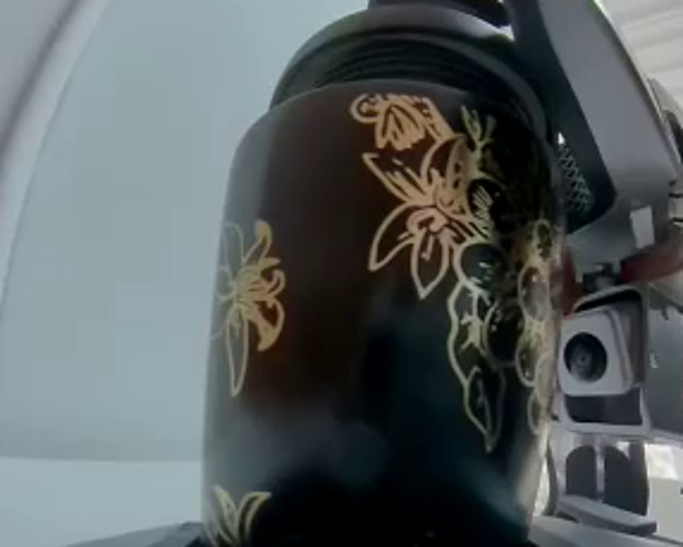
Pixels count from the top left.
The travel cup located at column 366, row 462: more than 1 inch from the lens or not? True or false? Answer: true
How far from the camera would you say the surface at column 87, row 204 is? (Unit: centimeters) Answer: about 41.1 centimeters
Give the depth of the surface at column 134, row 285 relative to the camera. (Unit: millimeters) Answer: about 432 millimeters
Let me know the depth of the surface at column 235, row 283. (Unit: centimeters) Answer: about 9.0 centimeters
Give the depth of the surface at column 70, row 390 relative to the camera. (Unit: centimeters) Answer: about 35.8 centimeters
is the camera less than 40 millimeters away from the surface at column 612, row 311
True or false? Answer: false
